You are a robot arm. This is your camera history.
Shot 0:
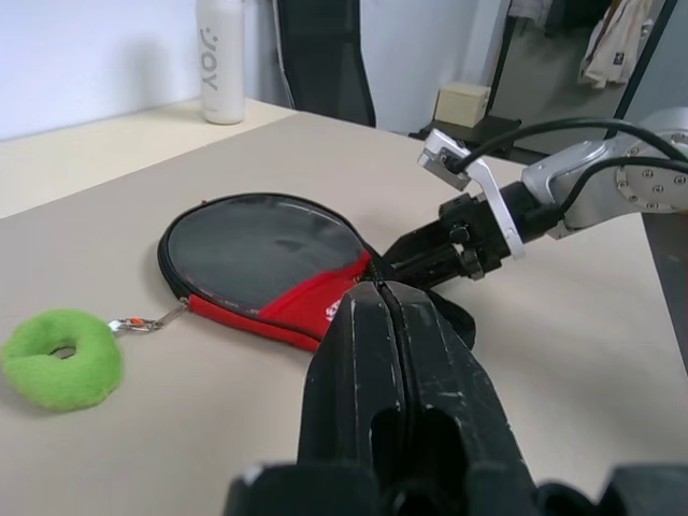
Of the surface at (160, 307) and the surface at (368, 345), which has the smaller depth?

The surface at (368, 345).

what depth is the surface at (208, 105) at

Around 0.698 m.

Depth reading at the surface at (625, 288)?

Around 0.402 m.

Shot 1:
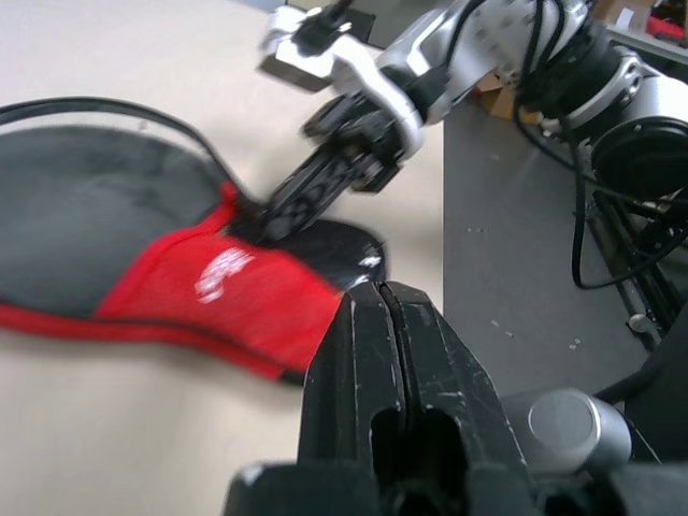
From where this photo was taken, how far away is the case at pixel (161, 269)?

Around 0.226 m.

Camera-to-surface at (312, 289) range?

Around 0.237 m.

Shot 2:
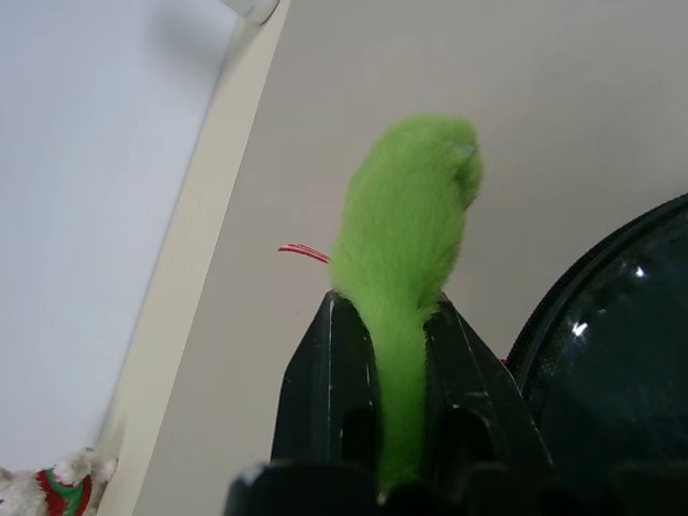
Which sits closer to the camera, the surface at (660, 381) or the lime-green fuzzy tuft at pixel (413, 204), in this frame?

The lime-green fuzzy tuft at pixel (413, 204).

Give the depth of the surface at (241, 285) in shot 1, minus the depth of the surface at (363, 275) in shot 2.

0.156 m.

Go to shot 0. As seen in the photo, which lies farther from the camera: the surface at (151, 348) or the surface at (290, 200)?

The surface at (290, 200).

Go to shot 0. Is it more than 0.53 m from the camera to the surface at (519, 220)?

No.

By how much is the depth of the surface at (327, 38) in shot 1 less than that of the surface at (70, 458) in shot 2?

0.171 m.

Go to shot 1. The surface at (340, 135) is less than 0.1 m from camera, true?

No.

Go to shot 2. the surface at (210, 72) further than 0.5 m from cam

Yes.

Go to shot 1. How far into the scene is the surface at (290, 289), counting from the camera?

Around 0.233 m.

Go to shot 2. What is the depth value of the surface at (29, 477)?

Around 0.395 m.

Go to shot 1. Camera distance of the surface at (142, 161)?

Around 0.290 m.

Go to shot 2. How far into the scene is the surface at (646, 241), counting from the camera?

Around 0.125 m.

